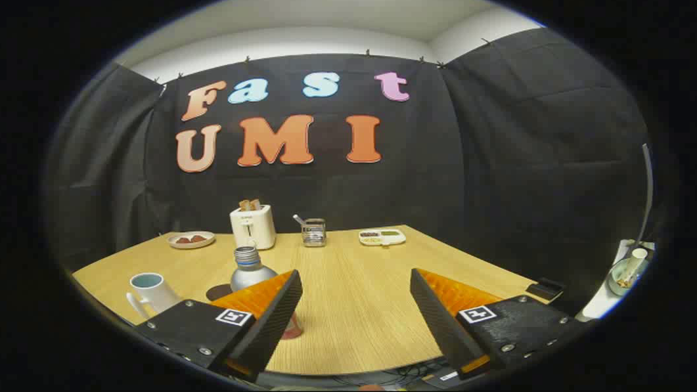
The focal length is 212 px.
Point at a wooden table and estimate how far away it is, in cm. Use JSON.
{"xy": [356, 308], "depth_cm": 32.6}
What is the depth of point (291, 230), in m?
0.95
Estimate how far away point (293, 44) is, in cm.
103.5
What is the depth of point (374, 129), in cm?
97.3
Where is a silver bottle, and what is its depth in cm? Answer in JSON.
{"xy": [249, 271], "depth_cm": 21.3}
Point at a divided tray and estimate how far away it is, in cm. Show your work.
Pixel: (382, 237)
Opposite edges: (358, 237), (405, 237)
Apparent size = 405 − 358 = 47 px
True size ≈ 16.5 cm
Depth = focal length × true size / apparent size = 212 × 16.5 / 47 = 74.4 cm
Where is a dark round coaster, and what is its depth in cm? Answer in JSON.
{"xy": [218, 292], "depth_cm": 35.0}
